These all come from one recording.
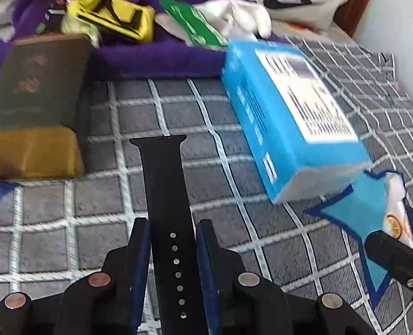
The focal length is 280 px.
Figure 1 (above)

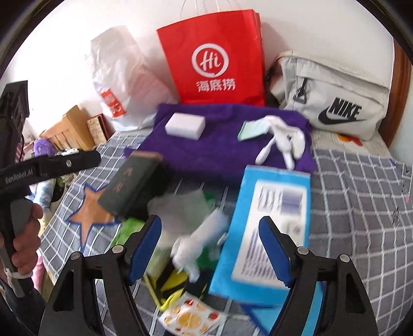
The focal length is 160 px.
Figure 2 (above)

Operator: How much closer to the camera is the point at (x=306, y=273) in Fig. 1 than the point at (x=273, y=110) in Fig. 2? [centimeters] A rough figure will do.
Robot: 13 cm.
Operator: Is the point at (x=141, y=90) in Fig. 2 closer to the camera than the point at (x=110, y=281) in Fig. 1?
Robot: No.
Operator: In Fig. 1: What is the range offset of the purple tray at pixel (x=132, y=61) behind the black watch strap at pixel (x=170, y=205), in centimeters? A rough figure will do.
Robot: 12 cm.
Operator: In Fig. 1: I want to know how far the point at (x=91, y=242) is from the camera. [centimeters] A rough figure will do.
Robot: 17 cm.
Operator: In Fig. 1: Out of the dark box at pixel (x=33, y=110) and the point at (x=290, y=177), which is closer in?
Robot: The dark box at pixel (x=33, y=110).
